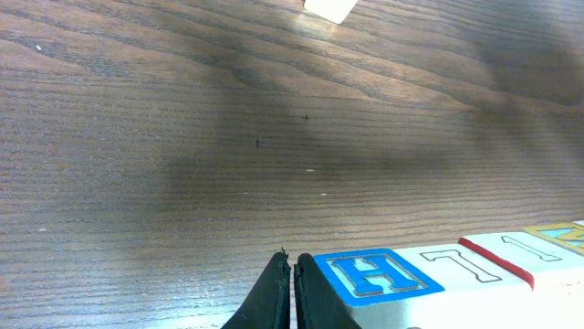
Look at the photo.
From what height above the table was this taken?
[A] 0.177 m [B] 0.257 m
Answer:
[A]
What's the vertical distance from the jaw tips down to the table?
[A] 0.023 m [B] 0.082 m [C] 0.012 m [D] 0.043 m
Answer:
[B]
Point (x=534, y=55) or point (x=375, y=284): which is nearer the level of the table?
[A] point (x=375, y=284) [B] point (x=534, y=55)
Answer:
[B]
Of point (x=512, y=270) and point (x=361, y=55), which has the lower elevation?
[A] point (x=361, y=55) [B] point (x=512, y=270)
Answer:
[A]
